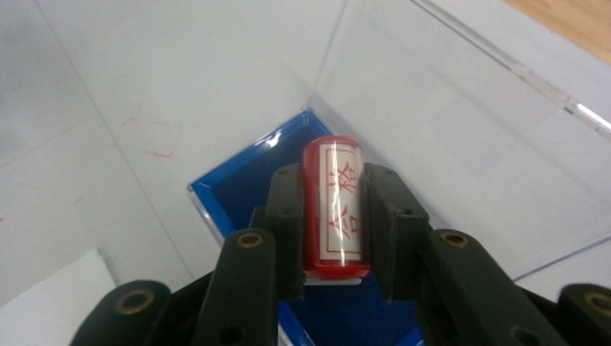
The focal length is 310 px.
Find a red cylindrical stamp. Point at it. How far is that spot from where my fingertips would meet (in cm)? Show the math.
Where the fingertips would meet: pixel (329, 190), depth: about 11.2 cm
Red cylindrical stamp: pixel (336, 261), depth: about 8.5 cm
Ahead = object depth - fingertip depth = 8.5 - 11.2 = -2.7 cm
Right of the fingertips: about 0.0 cm
Down from the fingertips: about 1.8 cm
Straight-line distance = sqrt(ahead^2 + right^2 + down^2) = sqrt((-2.7)^2 + 0.0^2 + 1.8^2) = 3.2 cm
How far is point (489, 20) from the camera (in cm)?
23.8
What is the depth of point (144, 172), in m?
0.196
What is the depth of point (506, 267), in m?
0.162
